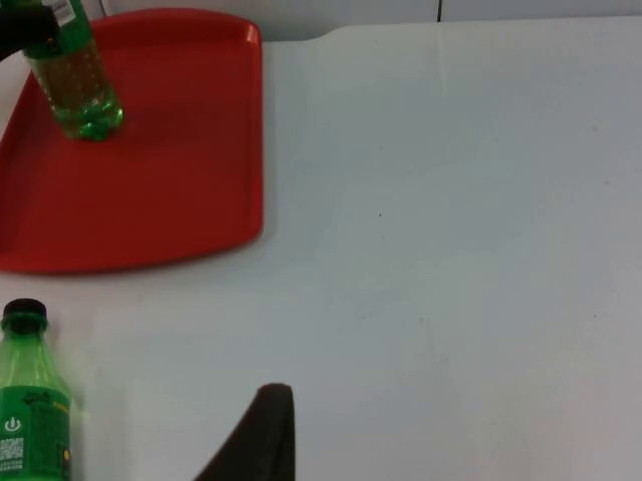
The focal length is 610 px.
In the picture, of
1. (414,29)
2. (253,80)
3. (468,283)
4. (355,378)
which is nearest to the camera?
(355,378)

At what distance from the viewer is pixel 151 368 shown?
44.6cm

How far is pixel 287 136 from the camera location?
23.80 inches

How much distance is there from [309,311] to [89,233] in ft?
0.693

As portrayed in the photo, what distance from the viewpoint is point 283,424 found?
0.097 meters

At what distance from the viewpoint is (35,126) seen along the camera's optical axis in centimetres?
63.3

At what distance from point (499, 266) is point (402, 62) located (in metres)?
0.294

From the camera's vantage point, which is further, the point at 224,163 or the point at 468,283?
the point at 224,163

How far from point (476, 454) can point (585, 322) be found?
13.4 centimetres

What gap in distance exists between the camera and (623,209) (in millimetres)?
515

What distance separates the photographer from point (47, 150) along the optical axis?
0.609 meters

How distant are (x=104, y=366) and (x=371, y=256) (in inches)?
8.71

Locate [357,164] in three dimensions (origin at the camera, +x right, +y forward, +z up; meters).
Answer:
(0.035, 0.572, 0.088)

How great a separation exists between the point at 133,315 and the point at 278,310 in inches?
4.44

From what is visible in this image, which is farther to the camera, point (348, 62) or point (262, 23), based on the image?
point (262, 23)

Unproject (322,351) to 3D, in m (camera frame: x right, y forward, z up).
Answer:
(0.002, 0.445, -0.068)

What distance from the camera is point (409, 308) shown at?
18.29 inches

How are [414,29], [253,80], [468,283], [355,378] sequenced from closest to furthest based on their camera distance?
[355,378] < [468,283] < [253,80] < [414,29]

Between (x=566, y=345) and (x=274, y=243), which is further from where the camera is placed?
(x=274, y=243)

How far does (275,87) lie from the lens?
658 mm

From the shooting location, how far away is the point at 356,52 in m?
0.691

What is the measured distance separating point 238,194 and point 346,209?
0.327 ft

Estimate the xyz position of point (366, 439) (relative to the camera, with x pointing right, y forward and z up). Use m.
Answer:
(0.031, 0.401, -0.119)
